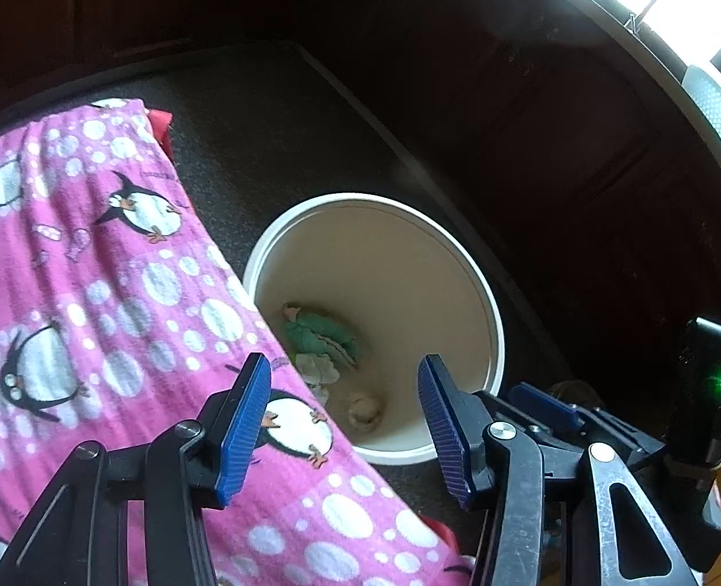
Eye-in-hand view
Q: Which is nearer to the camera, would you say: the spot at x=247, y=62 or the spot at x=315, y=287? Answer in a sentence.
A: Of the spot at x=247, y=62 and the spot at x=315, y=287, the lower depth value goes to the spot at x=315, y=287.
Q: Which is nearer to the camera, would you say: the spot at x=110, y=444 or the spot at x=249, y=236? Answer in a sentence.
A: Of the spot at x=110, y=444 and the spot at x=249, y=236, the lower depth value goes to the spot at x=110, y=444.
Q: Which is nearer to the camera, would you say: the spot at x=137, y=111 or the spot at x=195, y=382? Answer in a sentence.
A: Of the spot at x=137, y=111 and the spot at x=195, y=382, the lower depth value goes to the spot at x=195, y=382.
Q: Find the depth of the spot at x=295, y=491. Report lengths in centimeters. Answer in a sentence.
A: The camera sees the spot at x=295, y=491 at a depth of 13.6 cm.
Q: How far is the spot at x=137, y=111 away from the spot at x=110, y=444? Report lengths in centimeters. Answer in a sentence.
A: The spot at x=137, y=111 and the spot at x=110, y=444 sit about 23.6 cm from each other.
